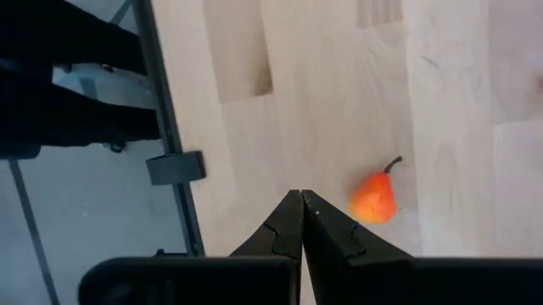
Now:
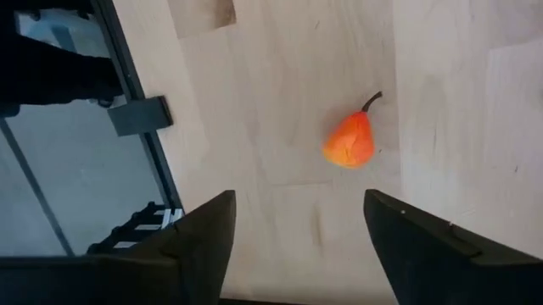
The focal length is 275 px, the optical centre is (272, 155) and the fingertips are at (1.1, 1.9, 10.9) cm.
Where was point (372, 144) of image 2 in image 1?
[394, 203]
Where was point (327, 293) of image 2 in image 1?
out of view
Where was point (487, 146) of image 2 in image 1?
[499, 209]
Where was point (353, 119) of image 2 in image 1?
[376, 179]
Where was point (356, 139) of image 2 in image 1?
[380, 197]
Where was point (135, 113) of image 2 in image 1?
[171, 165]
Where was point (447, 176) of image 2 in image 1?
[465, 235]
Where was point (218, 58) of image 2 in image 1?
[254, 121]
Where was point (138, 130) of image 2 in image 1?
[173, 180]
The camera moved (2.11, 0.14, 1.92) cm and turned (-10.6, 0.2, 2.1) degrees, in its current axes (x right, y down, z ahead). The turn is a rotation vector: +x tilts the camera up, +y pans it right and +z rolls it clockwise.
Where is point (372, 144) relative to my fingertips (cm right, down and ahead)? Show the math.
In image 1: (394, 203)
Lens distortion: small
With the camera's turn undone = (394, 203) rotated by (10.6, -0.2, -2.1) degrees = (392, 147)
Disparity in x = 392 - 372 = 20 px
Pixels from centre = 392 - 272 = 120 px
Depth = (focal length * move right - pixels from centre * move ahead) / disparity = (275 * 2.11 - 120 * 1.92) / 20 = (580.25 - 230.4) / 20 = 349.85 / 20 = 17.5 cm
Right of the camera = (x - centre x) * depth / focal length = (372 - 272) * 17.5 / 275 = 6.4 cm
Down from the camera = (y - centre y) * depth / focal length = (144 - 155) * 17.5 / 275 = -0.7 cm
From the fingertips = (right, down, depth) - fingertips = (6.4, -0.7, 17.5) - (1.1, 1.9, 10.9) = (5.3, -2.6, 6.6) cm
Is that point where the fingertips would close? no
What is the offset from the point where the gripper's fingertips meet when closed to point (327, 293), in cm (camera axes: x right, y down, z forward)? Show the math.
In image 1: out of view, so can't triangulate
Estimated depth: about 24.5 cm
Right of the camera = (x - centre x) * depth / focal length = (327 - 272) * 24.5 / 275 = 4.9 cm
Down from the camera = (y - centre y) * depth / focal length = (293 - 155) * 24.5 / 275 = 12.3 cm
From the fingertips = (right, down, depth) - fingertips = (4.9, 12.3, 24.5) - (1.1, 1.9, 10.9) = (3.8, 10.4, 13.6) cm
Is that point where the fingertips would close? no
